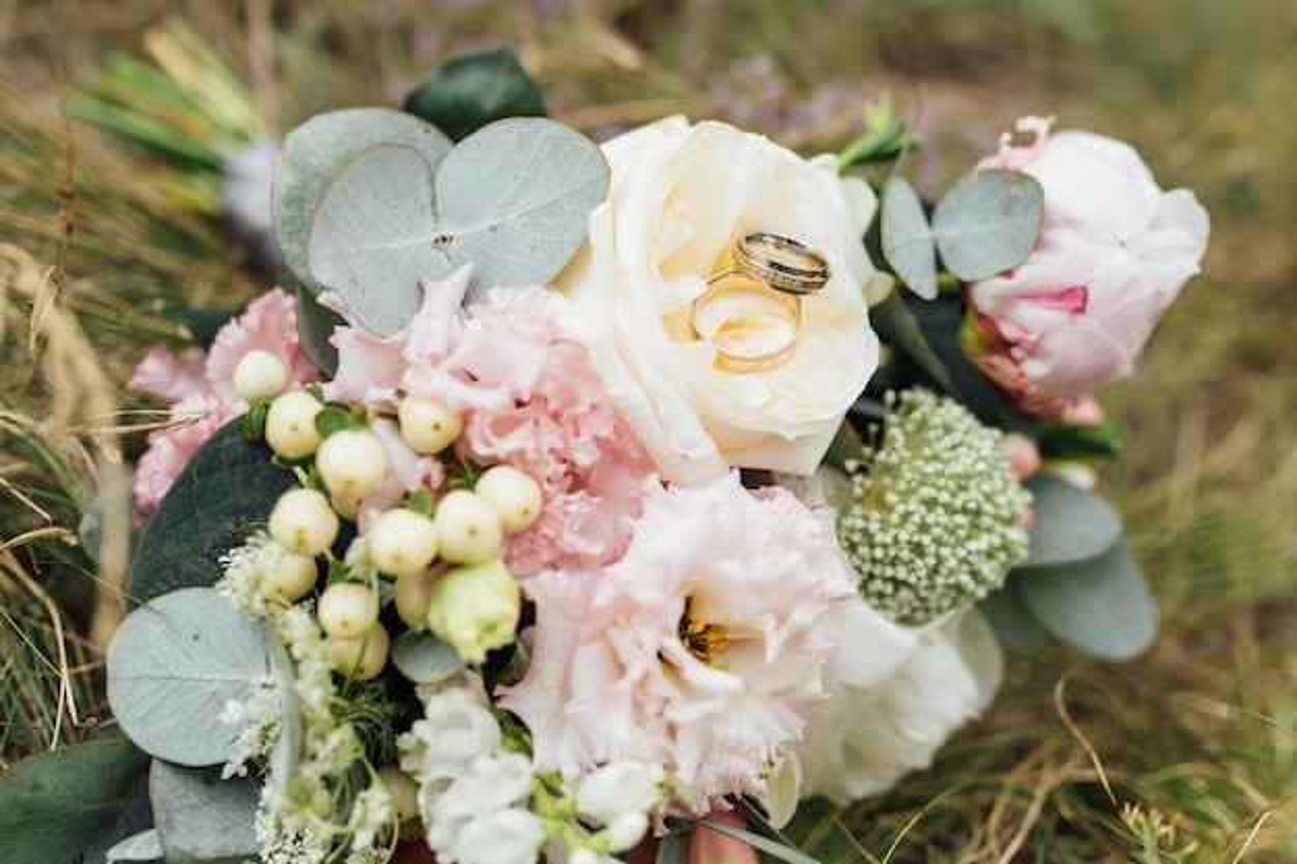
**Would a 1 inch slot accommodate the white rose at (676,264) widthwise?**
No.

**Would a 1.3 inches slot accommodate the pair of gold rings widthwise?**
Yes.

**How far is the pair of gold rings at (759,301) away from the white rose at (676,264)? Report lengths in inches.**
Approx. 0.7 inches.

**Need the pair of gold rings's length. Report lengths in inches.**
Approx. 1.1 inches.

